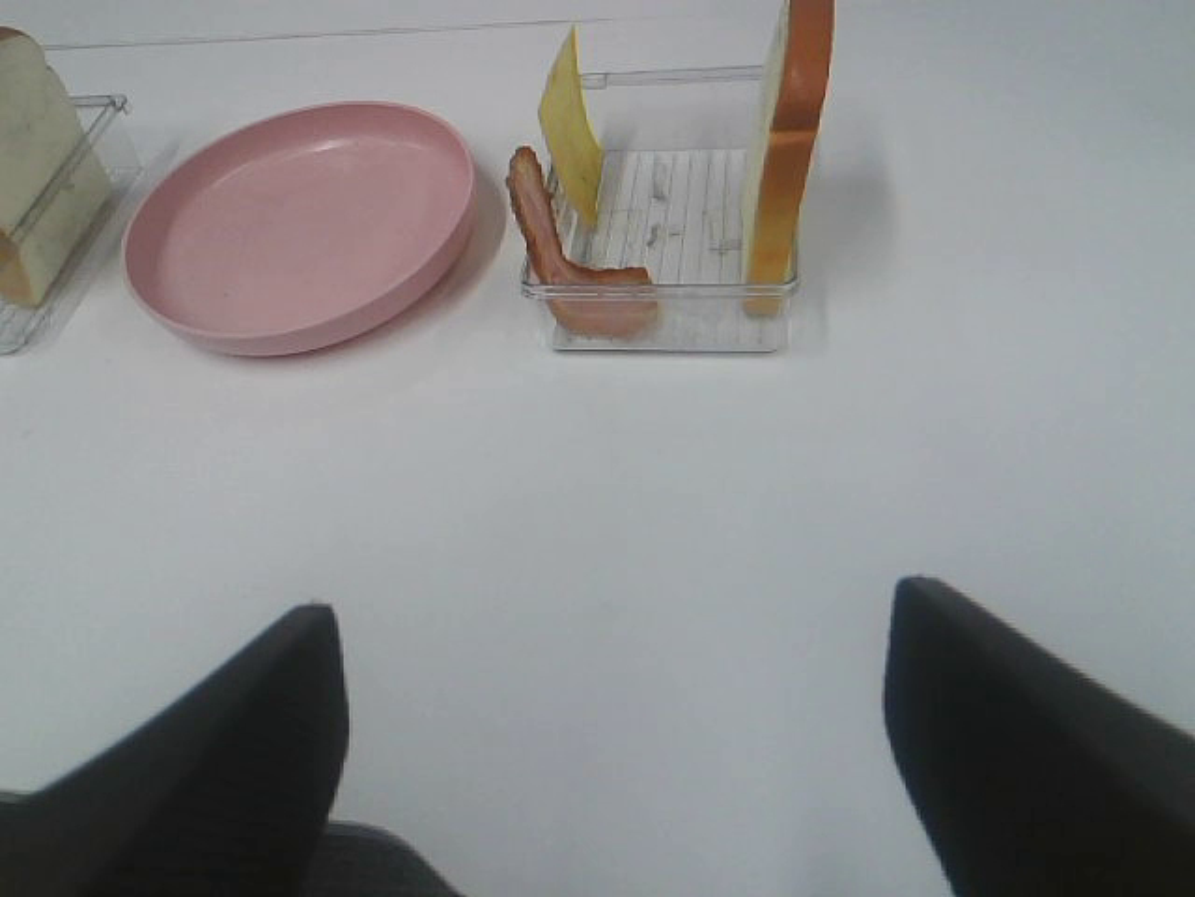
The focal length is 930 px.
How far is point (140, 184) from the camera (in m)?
0.628
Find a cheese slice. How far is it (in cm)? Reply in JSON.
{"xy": [572, 152], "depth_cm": 52.7}
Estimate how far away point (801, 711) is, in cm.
34.8
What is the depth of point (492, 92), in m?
0.652
